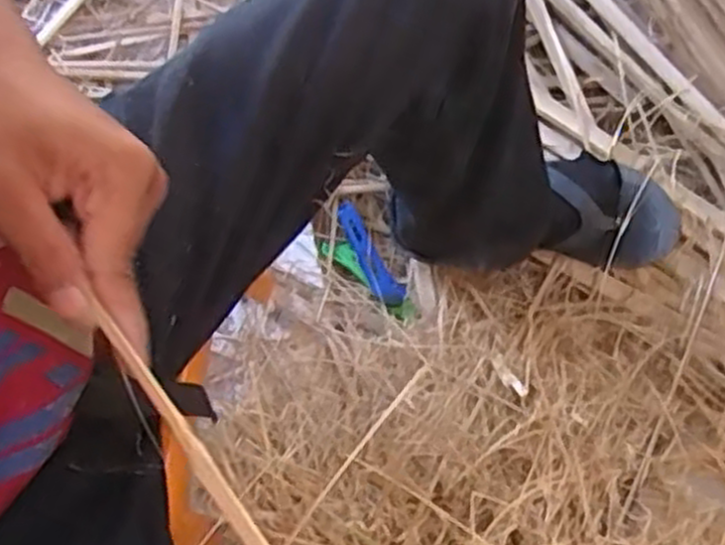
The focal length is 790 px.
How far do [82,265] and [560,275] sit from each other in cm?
66.4

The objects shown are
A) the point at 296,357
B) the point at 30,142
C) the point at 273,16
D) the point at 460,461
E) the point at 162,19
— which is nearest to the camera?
the point at 30,142

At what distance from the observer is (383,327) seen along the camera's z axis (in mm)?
879

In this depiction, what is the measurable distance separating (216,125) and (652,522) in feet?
1.854

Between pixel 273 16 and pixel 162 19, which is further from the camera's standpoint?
pixel 162 19

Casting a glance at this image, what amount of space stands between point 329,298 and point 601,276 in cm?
30.5

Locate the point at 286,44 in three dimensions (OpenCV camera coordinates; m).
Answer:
(-0.049, -0.145, 0.503)

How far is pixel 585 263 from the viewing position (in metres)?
0.888

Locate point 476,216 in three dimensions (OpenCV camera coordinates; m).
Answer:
(0.111, -0.054, 0.768)

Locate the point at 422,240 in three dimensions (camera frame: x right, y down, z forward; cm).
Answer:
(6.1, -3.3, 81.4)

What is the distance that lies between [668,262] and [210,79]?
57.9 cm

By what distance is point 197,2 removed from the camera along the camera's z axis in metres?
1.002

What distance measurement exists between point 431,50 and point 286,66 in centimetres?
9.4

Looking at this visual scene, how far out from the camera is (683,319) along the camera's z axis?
2.784 ft

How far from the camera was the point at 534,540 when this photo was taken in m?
0.748

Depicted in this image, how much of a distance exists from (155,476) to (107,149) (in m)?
0.308

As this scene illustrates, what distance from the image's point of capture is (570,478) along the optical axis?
0.777 meters

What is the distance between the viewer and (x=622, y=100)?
3.106 ft

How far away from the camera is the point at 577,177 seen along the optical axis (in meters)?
0.867

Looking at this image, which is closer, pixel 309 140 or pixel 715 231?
pixel 309 140

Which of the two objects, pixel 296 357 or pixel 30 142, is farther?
pixel 296 357

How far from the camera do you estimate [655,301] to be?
863 millimetres

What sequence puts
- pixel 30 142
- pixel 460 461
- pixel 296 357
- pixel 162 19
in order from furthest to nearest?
pixel 162 19
pixel 296 357
pixel 460 461
pixel 30 142
